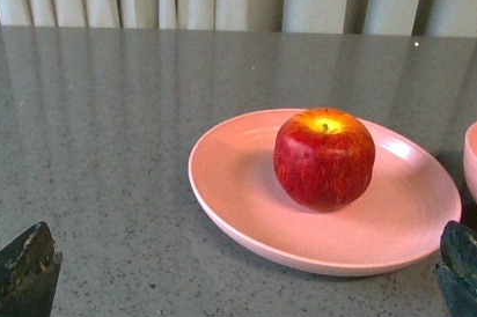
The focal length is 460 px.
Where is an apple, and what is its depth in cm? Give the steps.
Pixel: (325, 148)
Edges: (324, 108), (324, 211)
Size in pixels = 211 − 108 = 103 px
Actual size ≈ 7.4 cm
Distance from the camera = focal length × actual size / size in pixels = 460 × 7.4 / 103 = 33.0 cm
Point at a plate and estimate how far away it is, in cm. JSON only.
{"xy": [389, 229], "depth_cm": 32.0}
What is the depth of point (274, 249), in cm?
27.2
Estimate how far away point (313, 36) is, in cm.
71.6
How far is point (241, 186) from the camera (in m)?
0.362
